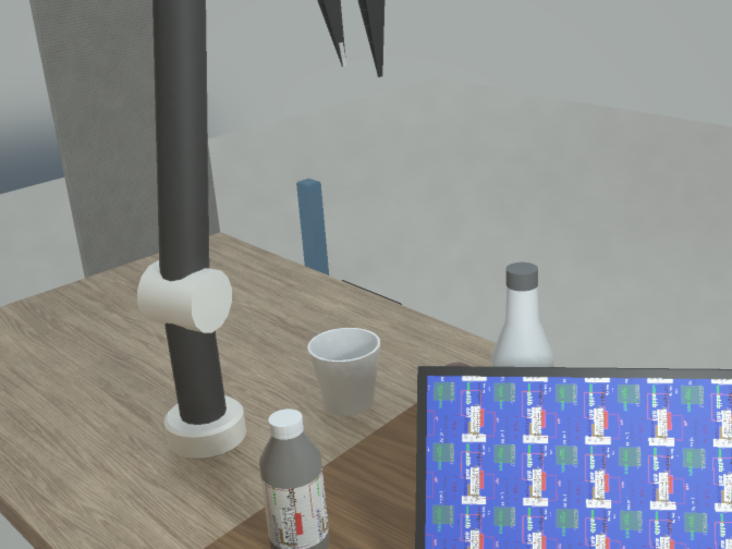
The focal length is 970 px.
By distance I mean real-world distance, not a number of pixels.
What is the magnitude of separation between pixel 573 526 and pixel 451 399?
0.149 metres

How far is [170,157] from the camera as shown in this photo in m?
0.976

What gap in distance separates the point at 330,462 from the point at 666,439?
14.76 inches

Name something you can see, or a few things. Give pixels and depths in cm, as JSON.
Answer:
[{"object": "bottle", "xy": [293, 486], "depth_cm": 86.6}, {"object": "cup", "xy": [349, 377], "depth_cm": 110.2}]

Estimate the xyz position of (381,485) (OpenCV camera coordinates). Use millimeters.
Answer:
(16, 217, 1000)

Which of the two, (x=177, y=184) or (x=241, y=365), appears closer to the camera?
(x=177, y=184)

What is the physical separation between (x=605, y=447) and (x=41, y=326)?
0.897 metres

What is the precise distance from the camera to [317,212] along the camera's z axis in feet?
8.779

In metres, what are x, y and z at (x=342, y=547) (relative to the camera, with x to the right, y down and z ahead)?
(-0.022, 0.257, 0.915)

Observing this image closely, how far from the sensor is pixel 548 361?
3.046 ft

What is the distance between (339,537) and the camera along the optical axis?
36.56 inches

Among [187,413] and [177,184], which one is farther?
[187,413]

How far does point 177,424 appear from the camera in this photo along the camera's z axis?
1074mm

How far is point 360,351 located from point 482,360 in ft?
0.553

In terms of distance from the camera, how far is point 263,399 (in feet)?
3.872

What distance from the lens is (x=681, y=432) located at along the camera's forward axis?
0.818m

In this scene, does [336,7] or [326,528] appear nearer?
[326,528]

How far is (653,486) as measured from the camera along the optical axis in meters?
0.816
